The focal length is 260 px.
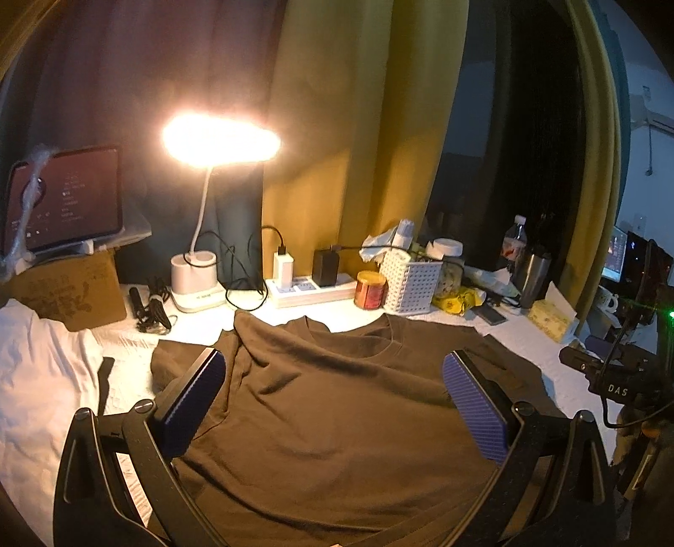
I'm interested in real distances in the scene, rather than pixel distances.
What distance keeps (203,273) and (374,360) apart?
0.34 m

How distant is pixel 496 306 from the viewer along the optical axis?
0.56 meters

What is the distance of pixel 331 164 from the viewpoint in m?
0.42

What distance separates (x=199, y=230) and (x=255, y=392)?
1.004ft

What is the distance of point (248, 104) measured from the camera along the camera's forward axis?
0.34m

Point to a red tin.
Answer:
[369, 290]

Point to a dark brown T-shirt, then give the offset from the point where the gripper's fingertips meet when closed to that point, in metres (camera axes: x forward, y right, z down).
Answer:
[328, 404], offset (0.156, -0.007, 0.118)

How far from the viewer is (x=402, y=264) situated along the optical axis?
0.46m

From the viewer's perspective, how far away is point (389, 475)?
203 millimetres

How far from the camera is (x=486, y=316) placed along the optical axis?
51.0 cm

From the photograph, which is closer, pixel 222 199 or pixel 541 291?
pixel 222 199

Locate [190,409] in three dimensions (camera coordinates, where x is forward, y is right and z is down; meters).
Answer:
(0.072, -0.051, 0.046)

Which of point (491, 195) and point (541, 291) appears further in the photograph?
point (491, 195)

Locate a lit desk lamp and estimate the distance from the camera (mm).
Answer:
(221, 141), 271 mm

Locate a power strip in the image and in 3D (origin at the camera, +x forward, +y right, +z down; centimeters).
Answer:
(311, 290), at (49.5, -4.4, 2.4)

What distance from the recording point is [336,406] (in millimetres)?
285

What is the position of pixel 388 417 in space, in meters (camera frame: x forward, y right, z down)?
(0.276, 0.064, 0.168)

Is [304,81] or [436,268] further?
[436,268]

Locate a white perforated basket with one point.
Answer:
[410, 286]

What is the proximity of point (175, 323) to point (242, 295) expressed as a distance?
0.501 feet

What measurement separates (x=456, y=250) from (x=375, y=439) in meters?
0.39

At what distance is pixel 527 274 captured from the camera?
54.4 cm
